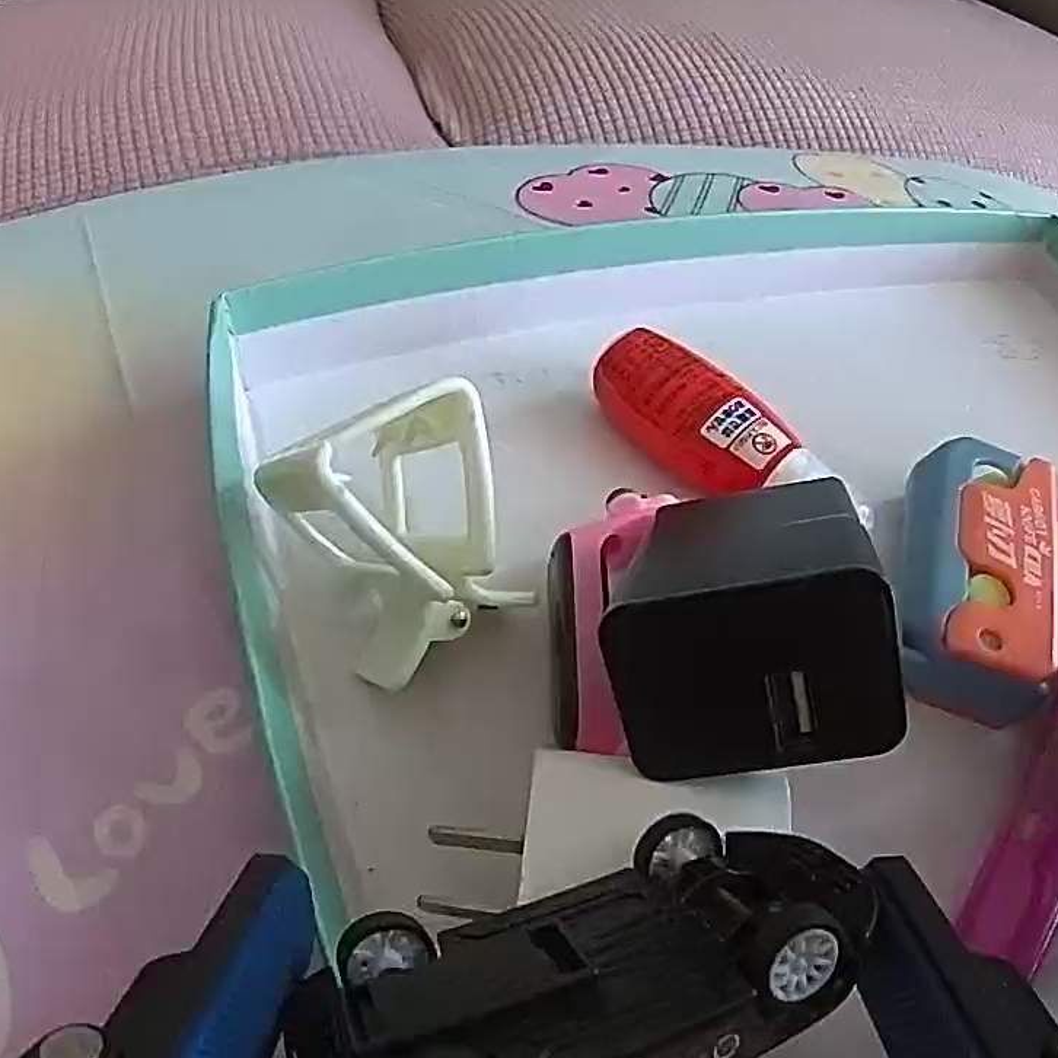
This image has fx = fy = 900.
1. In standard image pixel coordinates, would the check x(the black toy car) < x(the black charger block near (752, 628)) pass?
yes
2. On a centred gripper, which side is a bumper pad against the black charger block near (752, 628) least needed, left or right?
left
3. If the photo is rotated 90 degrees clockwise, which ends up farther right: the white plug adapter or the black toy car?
the white plug adapter
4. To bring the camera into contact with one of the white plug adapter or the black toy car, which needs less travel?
the black toy car
